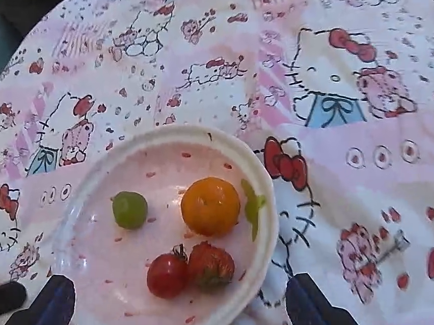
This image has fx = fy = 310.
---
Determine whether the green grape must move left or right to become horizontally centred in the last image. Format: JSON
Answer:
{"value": "right"}
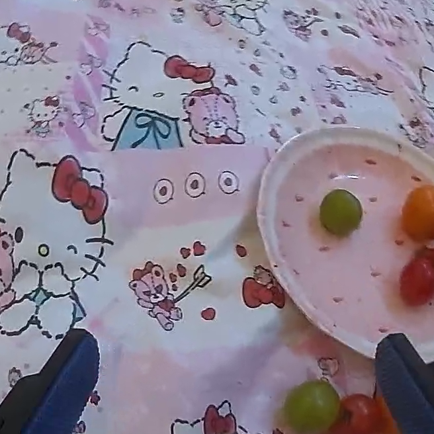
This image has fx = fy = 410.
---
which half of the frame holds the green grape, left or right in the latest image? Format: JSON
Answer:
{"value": "right"}
